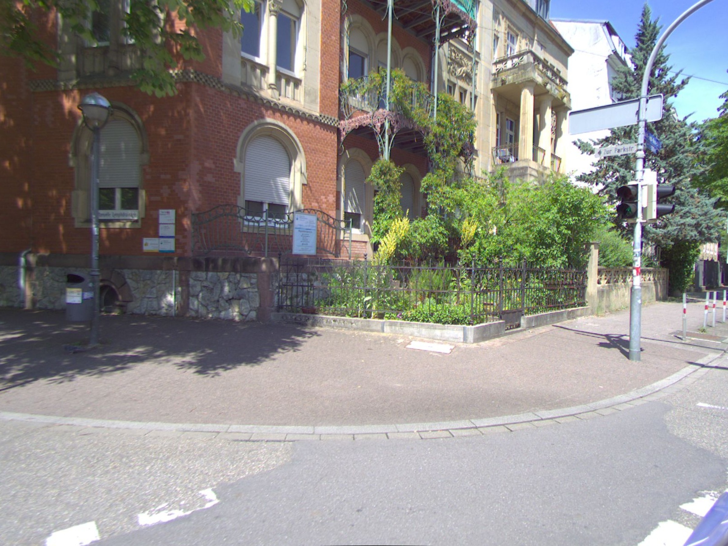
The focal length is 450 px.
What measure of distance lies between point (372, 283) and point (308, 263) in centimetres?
196

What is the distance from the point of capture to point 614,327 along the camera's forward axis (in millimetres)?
10398

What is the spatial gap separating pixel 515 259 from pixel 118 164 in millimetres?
10343

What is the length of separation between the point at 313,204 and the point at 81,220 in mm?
5634

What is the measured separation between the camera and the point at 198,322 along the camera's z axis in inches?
377

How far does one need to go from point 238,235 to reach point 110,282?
3.03 m

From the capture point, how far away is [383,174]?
12021 millimetres

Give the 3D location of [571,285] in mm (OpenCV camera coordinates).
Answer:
(5391, 325, 11583)

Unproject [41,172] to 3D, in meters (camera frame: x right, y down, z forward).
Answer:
(-7.74, -2.33, 11.07)

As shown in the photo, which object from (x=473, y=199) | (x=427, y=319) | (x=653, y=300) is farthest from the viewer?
(x=653, y=300)

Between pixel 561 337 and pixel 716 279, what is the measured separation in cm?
3296

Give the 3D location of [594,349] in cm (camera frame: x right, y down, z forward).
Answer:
(412, 132, 797)

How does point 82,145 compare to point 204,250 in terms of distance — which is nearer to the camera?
point 204,250

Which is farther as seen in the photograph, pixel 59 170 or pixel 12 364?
pixel 59 170

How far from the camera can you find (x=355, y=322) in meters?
8.78

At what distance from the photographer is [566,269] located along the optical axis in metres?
11.3

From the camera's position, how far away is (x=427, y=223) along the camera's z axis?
12955mm

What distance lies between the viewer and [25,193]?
11.4 metres

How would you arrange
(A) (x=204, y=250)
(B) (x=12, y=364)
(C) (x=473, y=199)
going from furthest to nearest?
(C) (x=473, y=199), (A) (x=204, y=250), (B) (x=12, y=364)

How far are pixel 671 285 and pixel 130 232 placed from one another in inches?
938

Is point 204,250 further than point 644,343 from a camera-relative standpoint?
Yes

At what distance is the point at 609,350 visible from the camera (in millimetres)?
7850

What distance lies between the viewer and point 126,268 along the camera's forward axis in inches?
412
